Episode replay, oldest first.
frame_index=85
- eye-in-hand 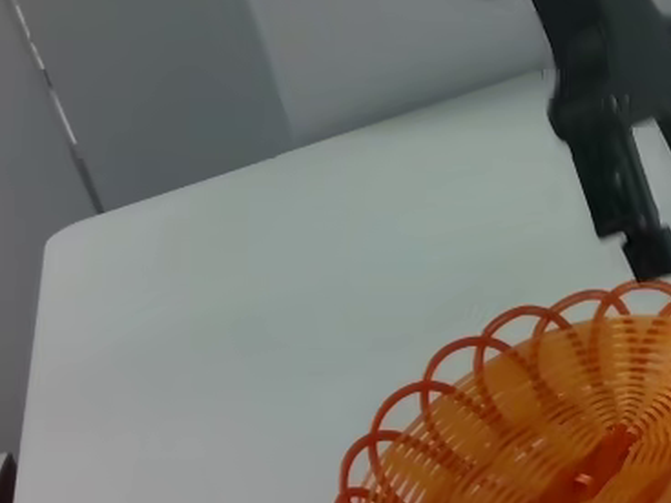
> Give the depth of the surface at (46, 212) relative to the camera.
In this image, the depth of the surface at (46, 212) is roughly 111.8 centimetres.
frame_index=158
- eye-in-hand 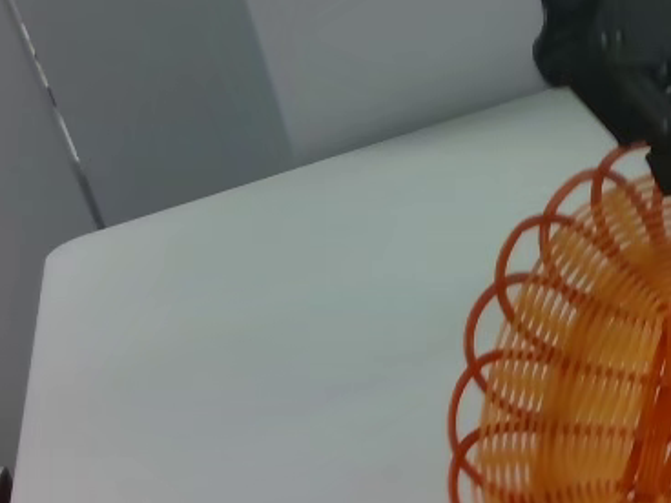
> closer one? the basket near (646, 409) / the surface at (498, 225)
Of the basket near (646, 409) and the surface at (498, 225), the lower depth value goes to the basket near (646, 409).
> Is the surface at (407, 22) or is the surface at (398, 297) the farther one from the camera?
Depth comparison of the surface at (407, 22) and the surface at (398, 297): the farther is the surface at (407, 22).
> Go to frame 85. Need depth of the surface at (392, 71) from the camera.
The distance between the lens and the surface at (392, 71) is 87.9 centimetres.
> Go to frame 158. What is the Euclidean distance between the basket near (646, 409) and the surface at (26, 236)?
distance from the basket near (646, 409) to the surface at (26, 236) is roughly 83.2 centimetres
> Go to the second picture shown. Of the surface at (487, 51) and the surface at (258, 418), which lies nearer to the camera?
Of the surface at (487, 51) and the surface at (258, 418), the one in front from the camera's view is the surface at (258, 418).
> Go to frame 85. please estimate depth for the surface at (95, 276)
The distance from the camera to the surface at (95, 276) is 75.5 centimetres.
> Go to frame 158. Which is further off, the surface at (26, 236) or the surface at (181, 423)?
Of the two, the surface at (26, 236) and the surface at (181, 423), the farther is the surface at (26, 236).
